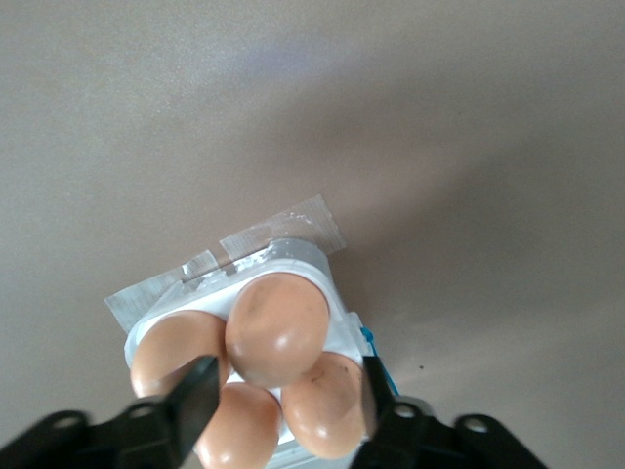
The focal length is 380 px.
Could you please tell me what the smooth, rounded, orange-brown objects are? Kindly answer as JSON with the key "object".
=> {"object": "eggs"}
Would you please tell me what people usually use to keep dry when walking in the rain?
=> An umbrella or raincoat
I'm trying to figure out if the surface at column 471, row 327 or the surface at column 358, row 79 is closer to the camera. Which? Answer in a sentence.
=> That's the surface at column 358, row 79.
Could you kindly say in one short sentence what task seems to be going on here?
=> The gripper seems to be picking up or placing an egg at a white holder.
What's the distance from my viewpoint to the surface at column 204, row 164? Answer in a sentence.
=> The surface at column 204, row 164 sits about 181 mm away.
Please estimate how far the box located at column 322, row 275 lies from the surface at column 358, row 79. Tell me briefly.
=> Straight line: 88 mm.
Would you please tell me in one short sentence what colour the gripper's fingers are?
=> The gripper's fingers are black.
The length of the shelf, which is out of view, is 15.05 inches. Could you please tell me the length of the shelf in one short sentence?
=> The shelf is 15.05 inches long.
